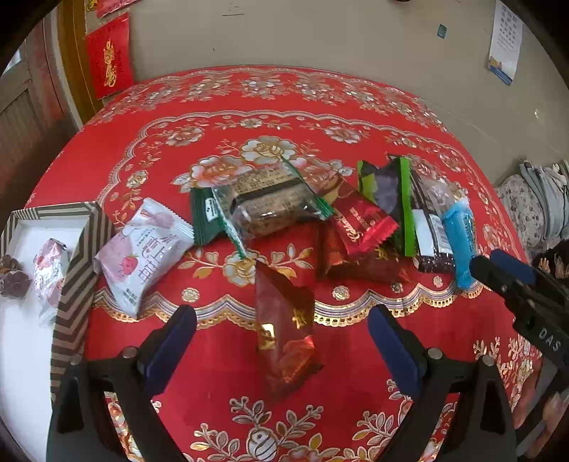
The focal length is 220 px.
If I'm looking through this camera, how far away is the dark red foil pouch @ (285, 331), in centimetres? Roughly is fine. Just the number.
9

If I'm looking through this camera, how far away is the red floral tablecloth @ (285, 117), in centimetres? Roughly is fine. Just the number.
26

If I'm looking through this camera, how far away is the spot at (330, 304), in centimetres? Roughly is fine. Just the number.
14

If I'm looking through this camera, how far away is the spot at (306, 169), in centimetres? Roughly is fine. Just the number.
21

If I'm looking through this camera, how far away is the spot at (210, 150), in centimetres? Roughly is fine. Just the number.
21

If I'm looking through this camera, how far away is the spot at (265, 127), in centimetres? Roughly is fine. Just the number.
24

